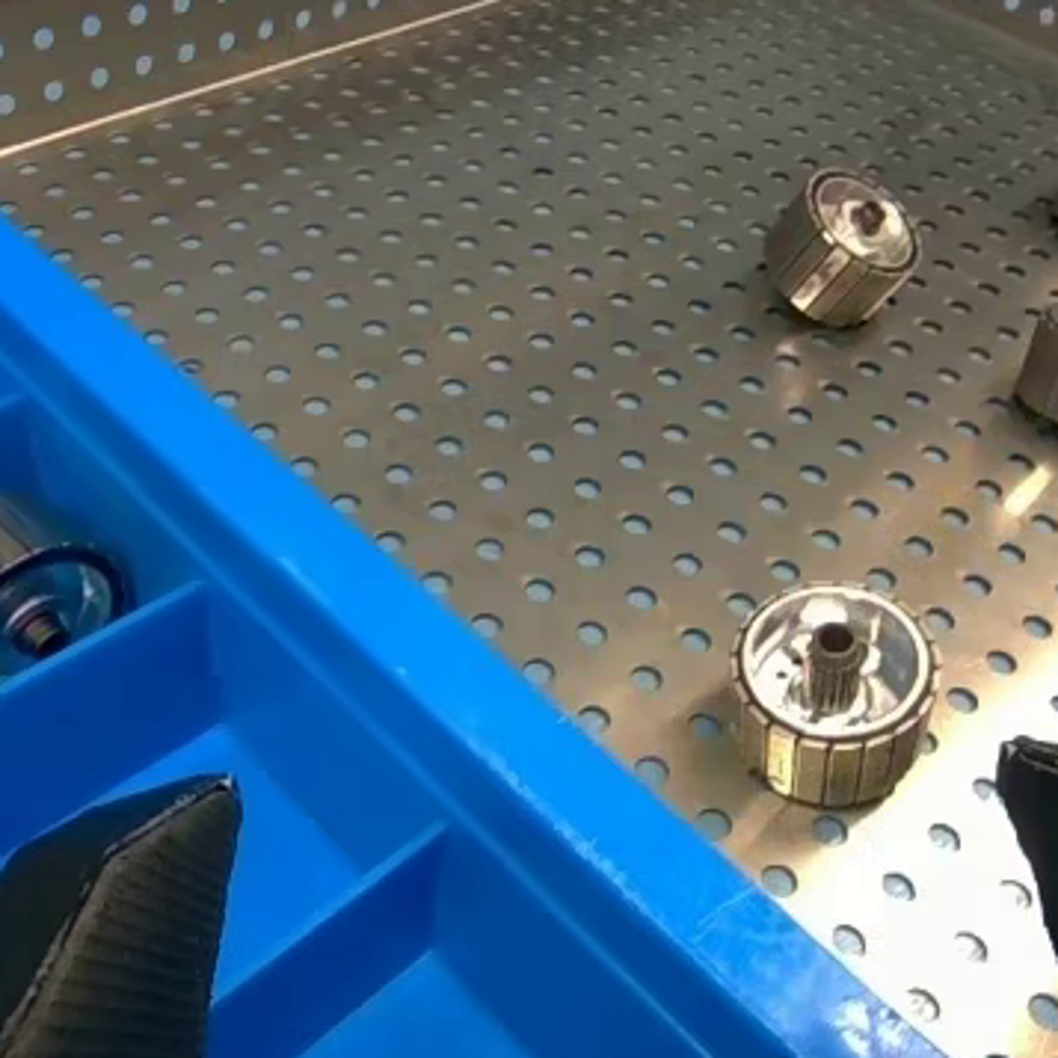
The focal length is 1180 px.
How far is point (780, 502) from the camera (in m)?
0.267
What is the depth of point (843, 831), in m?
0.211
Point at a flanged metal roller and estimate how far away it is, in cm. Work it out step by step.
Pixel: (837, 671)
Edge pixels: (834, 585), (834, 804)
Size in the image = 804 - 585 = 219 px
Real size ≈ 4.1 cm
Depth = focal length · real size / size in the image = 1180 · 4.1 / 219 = 22.1 cm
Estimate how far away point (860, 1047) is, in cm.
11.6
